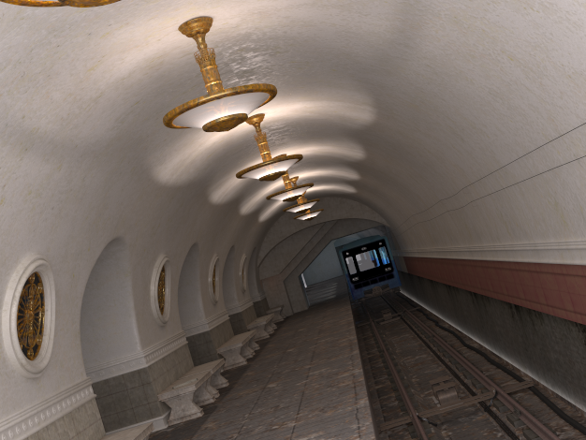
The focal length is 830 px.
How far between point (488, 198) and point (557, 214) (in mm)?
2989

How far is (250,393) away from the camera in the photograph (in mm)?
13530

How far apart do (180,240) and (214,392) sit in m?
2.96

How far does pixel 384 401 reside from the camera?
14.9 metres

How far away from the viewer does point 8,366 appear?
25.7ft

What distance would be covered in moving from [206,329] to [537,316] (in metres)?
9.07

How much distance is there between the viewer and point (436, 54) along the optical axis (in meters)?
7.61

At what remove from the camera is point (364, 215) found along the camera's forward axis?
31056 millimetres

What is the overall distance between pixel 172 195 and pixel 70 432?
5.06m

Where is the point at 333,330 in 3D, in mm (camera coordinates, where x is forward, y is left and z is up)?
(20497, -1012, -2732)

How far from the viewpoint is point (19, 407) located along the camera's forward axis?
7.86 metres

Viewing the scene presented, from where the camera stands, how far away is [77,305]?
9.94 metres

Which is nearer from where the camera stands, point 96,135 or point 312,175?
point 96,135

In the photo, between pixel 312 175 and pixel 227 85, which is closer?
pixel 227 85

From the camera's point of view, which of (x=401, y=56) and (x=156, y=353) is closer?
(x=401, y=56)

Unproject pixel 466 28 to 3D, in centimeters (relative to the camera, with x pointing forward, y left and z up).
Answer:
(652, -136, 149)

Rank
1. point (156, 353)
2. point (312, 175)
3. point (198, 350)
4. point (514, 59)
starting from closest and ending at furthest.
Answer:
point (514, 59) < point (156, 353) < point (198, 350) < point (312, 175)

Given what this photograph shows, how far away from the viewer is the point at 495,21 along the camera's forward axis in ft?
19.7

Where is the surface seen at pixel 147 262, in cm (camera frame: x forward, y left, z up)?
(1334, 233, -69)

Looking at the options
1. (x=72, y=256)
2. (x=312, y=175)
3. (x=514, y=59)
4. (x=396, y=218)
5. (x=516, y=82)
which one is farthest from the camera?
(x=396, y=218)

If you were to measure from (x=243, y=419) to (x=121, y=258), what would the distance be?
117 inches

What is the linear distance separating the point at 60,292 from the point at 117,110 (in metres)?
2.32

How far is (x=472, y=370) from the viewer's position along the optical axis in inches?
574
